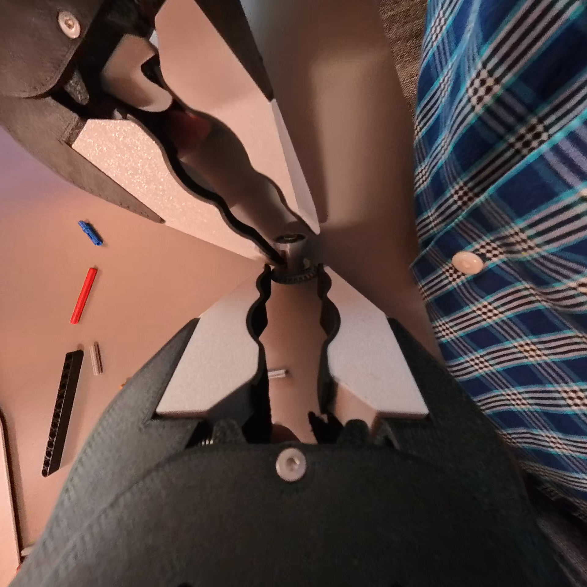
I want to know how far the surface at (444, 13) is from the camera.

8.1cm

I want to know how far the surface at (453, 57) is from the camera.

8.0cm

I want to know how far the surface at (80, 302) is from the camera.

19.2cm

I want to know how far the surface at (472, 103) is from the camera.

6.5cm

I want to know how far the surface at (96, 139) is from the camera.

9.5cm

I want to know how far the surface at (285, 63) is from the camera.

16.2cm

